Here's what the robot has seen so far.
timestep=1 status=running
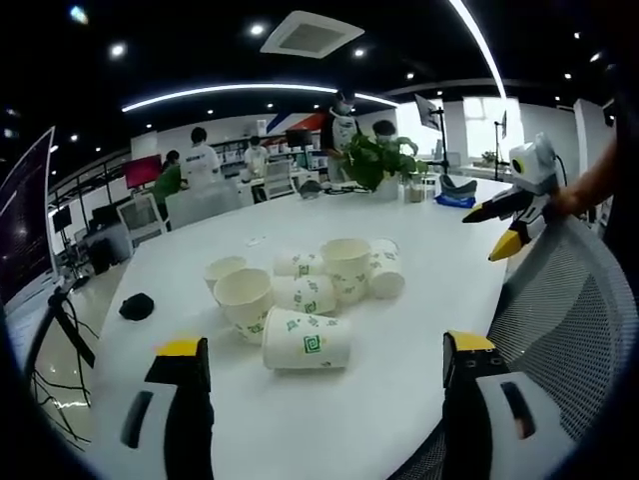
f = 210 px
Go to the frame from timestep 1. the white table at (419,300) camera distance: 294 mm
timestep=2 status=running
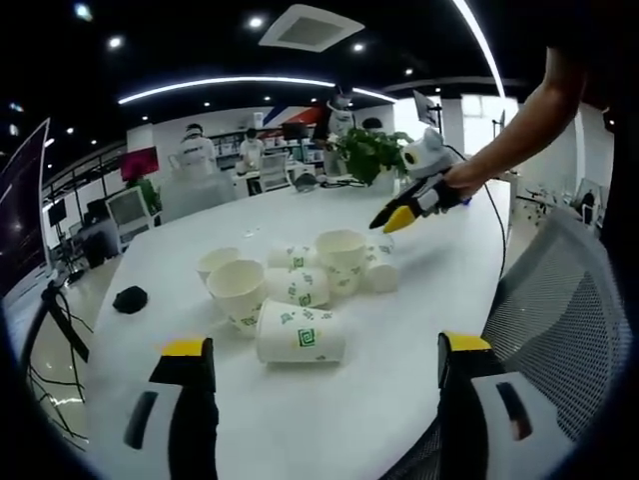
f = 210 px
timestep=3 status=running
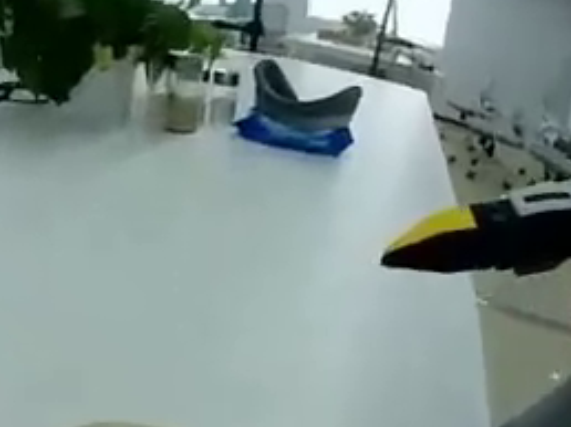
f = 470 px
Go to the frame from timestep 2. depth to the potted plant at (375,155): 775 mm
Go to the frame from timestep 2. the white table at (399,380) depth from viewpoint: 175 mm
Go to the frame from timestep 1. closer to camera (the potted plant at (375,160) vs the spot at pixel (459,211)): the spot at pixel (459,211)
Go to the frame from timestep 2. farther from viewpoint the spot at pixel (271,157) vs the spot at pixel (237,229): the spot at pixel (271,157)
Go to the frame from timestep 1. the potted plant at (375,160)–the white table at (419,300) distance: 628 mm
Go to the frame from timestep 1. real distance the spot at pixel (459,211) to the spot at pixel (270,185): 2749 mm
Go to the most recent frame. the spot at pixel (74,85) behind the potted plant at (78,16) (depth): 95 mm
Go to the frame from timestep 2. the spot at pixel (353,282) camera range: 303 mm
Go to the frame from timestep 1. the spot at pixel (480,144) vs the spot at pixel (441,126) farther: the spot at pixel (480,144)
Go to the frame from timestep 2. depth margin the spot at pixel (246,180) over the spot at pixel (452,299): 2495 mm
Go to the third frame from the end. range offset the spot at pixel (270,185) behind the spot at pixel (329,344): 2794 mm
